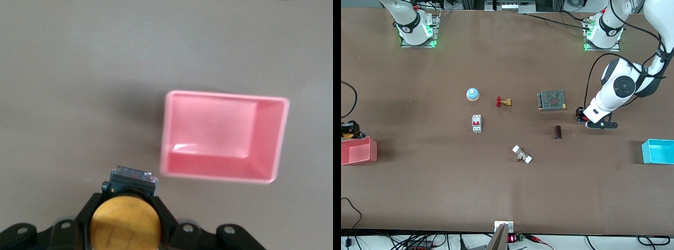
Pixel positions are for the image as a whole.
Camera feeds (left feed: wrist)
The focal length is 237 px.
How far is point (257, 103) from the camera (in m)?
0.34
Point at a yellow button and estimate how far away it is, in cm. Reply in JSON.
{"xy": [125, 231], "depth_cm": 12.3}
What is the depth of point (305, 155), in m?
0.36
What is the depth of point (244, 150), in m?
0.36
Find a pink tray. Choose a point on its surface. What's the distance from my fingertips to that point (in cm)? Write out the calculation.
Where the fingertips would meet: pixel (128, 207), depth ≈ 16.4 cm
Pink tray: pixel (222, 135), depth ≈ 35.7 cm
Forward = object depth - fingertip depth = 35.7 - 16.4 = 19.3 cm
Right of the fingertips ≈ 13.0 cm
Down from the fingertips ≈ -3.9 cm
Distance = sqrt(forward^2 + right^2 + down^2) = sqrt(19.3^2 + 13.0^2 + (-3.9)^2) = 23.6 cm
